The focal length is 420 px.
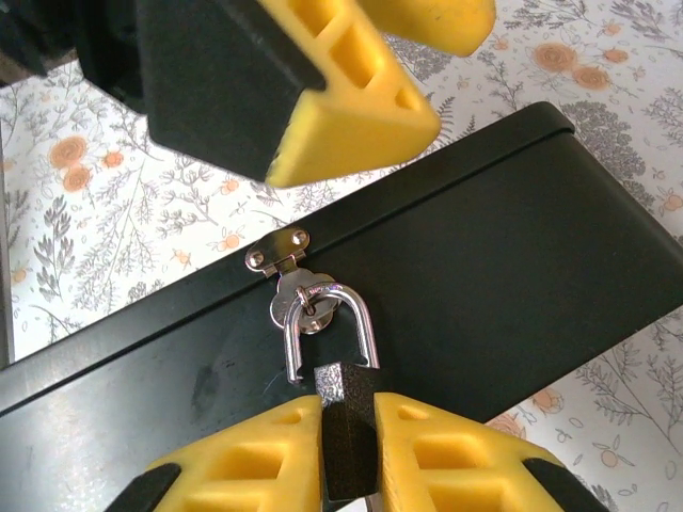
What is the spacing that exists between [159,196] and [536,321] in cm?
35.4

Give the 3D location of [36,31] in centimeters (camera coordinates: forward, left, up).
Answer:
(8.5, 6.3, 4.6)

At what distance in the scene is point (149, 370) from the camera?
0.130 metres

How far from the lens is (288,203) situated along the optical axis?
36.5 centimetres

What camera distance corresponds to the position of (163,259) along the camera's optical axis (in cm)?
35.4

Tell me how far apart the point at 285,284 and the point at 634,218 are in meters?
0.116

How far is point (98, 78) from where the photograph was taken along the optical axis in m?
0.099

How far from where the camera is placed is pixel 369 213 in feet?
0.470

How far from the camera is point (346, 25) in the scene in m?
0.079

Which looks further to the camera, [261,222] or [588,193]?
[261,222]

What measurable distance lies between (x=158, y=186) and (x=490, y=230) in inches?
13.46

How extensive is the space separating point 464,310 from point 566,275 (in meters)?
0.034

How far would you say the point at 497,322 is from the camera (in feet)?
0.413

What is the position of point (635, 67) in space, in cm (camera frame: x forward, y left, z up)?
(38.7, -27.3, 17.7)

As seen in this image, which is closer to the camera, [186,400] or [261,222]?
[186,400]

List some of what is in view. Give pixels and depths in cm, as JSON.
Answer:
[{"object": "padlock", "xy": [342, 397], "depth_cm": 8.3}, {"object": "black box", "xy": [480, 245], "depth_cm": 13.6}, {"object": "hasp", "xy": [278, 251], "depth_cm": 13.8}]

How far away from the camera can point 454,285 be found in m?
0.132

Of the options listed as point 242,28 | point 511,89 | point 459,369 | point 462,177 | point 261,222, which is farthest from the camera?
point 511,89
